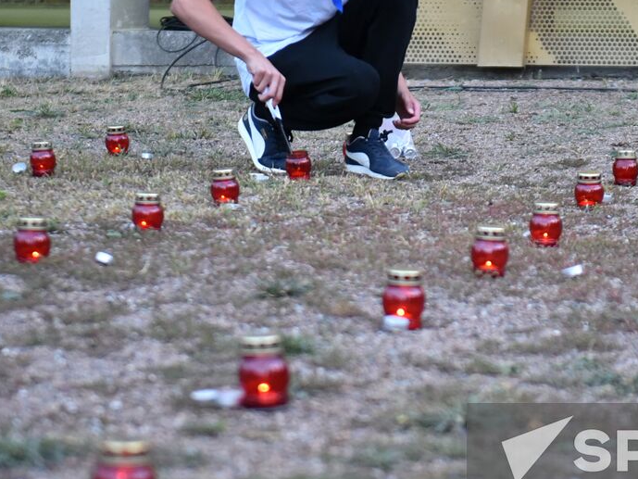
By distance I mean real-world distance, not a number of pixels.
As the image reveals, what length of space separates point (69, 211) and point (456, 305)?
192cm

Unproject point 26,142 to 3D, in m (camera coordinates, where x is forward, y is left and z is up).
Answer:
(7.76, 1.53, 0.51)

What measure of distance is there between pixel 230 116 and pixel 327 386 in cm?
560

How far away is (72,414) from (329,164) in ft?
12.2

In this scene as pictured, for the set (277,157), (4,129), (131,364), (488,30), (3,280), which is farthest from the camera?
(488,30)

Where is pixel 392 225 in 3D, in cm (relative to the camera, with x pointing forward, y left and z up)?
(527, -27, 5)

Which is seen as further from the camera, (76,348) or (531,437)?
(76,348)

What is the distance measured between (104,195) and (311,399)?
9.32 feet

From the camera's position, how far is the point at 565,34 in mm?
10750

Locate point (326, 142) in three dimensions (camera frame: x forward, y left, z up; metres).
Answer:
(7.58, -0.04, 0.51)

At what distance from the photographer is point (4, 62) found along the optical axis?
11.7m

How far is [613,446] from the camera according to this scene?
9.61 ft

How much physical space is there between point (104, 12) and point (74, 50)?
1.25 feet

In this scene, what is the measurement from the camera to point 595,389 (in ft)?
10.9

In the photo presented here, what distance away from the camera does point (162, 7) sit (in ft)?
52.0

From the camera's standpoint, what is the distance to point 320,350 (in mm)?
3620

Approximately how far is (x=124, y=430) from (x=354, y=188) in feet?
10.0

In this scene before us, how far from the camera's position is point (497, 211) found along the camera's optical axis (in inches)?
220

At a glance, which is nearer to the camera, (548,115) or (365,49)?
(365,49)

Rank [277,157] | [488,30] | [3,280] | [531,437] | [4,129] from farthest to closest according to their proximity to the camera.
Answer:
[488,30], [4,129], [277,157], [3,280], [531,437]

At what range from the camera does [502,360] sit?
3.54m

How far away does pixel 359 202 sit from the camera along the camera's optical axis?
5.72m
